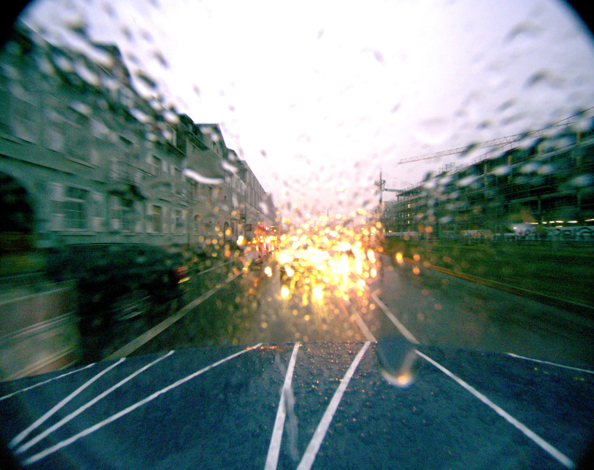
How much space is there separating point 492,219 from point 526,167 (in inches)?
495

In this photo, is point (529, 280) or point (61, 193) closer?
point (529, 280)

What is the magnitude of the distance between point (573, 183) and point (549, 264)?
4534 centimetres

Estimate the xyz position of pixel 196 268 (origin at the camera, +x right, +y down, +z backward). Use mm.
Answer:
(-5383, 1624, -11047)

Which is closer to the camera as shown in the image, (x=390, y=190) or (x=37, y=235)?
(x=37, y=235)

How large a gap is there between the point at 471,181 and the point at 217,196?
207 feet

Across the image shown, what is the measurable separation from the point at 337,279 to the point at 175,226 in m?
14.9

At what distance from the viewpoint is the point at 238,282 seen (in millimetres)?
7863

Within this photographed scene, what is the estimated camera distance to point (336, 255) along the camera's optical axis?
1838 cm

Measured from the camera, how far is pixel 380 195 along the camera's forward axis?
2559cm

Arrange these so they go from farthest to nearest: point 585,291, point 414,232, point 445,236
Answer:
point 414,232 > point 445,236 > point 585,291

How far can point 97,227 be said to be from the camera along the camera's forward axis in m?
10.4

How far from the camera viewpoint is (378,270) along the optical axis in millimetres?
10240

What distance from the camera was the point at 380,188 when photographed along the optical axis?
25790mm

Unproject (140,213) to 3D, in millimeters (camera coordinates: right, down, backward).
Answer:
(-10054, -1500, -13316)

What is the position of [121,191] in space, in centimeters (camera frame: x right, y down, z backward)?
(-1003, -262, -1183)

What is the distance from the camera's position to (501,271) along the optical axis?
946 cm

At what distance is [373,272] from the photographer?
973cm

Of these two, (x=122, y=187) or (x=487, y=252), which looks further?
(x=487, y=252)

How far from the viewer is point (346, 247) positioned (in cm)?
2054

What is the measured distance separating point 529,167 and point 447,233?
2181cm

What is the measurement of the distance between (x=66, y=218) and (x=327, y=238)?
5413cm

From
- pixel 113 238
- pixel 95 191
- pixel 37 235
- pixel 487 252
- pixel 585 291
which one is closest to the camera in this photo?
pixel 585 291
